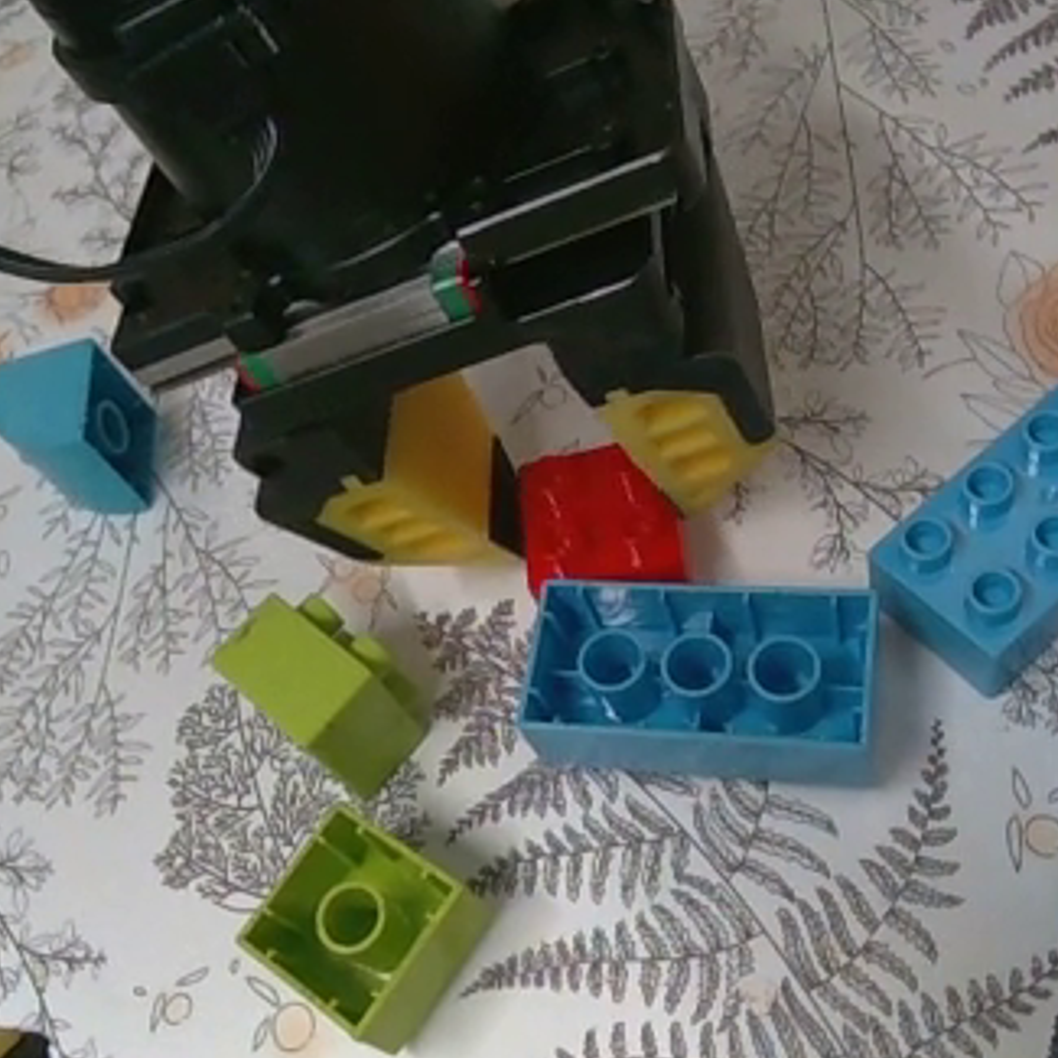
Q1. teleop here, will the lime green brick seen at <366, 926> fit between the pads at 2 centimeters open? Return a boolean.
A1. False

Q2. how far is the lime green brick seen at <366, 926> from the small blue brick seen at <1053, 515> in real life
[cm] Number only.
A2. 14.6

